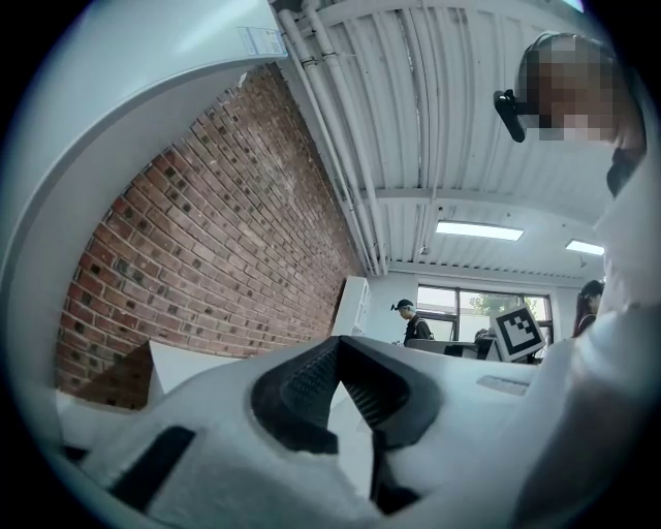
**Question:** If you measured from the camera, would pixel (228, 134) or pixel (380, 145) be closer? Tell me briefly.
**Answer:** Of the two, pixel (228, 134) and pixel (380, 145), the one nearest the camera is pixel (228, 134).

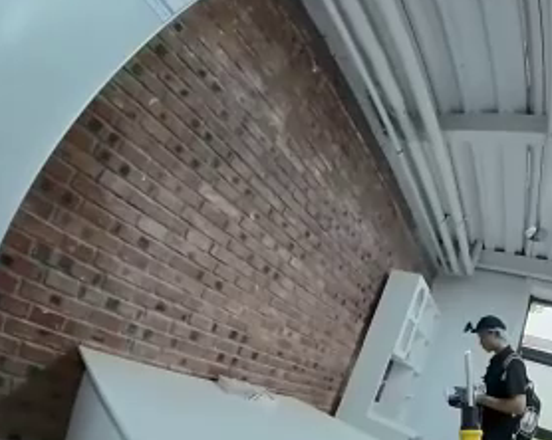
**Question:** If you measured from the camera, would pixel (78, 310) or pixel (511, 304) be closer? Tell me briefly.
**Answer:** Of the two, pixel (78, 310) and pixel (511, 304), the one nearest the camera is pixel (78, 310).

